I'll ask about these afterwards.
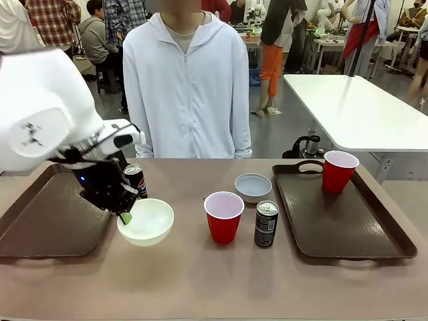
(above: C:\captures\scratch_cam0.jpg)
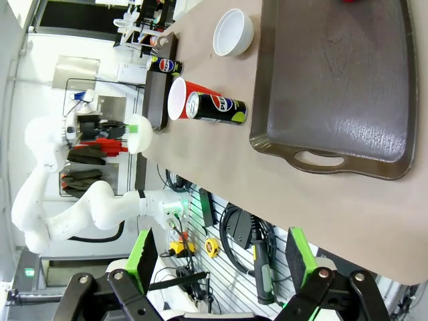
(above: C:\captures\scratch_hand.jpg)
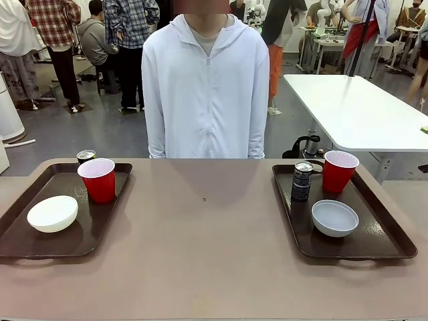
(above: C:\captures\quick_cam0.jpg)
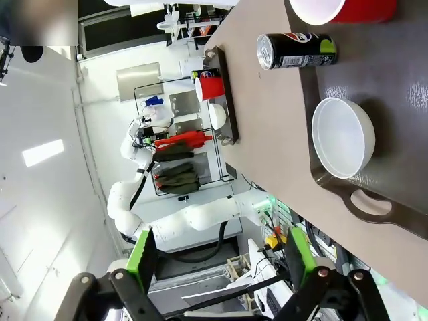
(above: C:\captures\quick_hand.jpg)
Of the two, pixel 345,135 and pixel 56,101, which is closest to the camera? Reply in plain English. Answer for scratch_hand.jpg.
It's pixel 345,135.
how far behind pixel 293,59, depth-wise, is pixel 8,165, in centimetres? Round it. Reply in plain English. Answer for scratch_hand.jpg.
It's 269 cm deeper.
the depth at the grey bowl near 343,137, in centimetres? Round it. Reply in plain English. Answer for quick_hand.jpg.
Around 35 cm.
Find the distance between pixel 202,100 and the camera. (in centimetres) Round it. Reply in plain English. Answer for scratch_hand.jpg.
The camera is 43 cm from pixel 202,100.
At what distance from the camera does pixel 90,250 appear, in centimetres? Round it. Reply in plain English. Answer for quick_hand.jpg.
Pixel 90,250 sits about 304 cm away.
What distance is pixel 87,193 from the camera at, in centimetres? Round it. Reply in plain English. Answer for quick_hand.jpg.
That's 342 cm.
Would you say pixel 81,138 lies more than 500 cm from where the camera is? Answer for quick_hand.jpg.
No
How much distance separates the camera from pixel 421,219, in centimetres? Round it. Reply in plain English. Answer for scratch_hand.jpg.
Looks like 21 cm.
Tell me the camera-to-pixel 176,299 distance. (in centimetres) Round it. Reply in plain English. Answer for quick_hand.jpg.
It's 408 cm away.
